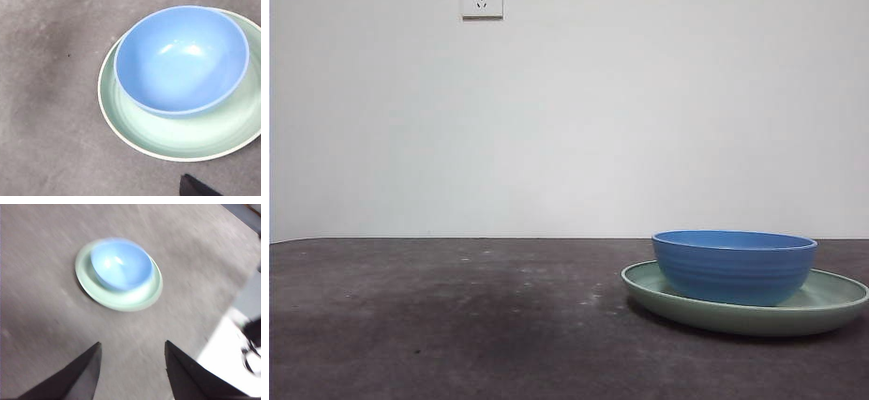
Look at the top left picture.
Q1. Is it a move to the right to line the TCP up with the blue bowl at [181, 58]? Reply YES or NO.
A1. YES.

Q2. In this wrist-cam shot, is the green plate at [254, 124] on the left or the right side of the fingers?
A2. Confirmed: right.

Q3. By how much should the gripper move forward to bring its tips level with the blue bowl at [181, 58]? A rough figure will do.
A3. Still 29 centimeters.

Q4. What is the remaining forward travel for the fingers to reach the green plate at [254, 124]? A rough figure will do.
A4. It's 19 centimeters.

